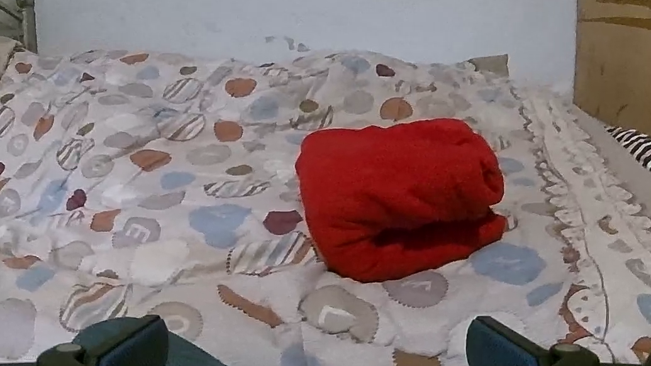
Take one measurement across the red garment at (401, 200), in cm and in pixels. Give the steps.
Actual span ≈ 18.4 cm
Opposite edges: (303, 210), (504, 191)
Span in pixels = √((504 − 303)² + (210 − 191)²) = 202 px
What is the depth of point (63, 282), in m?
0.402
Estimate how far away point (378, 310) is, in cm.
36.1
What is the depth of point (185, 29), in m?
1.646
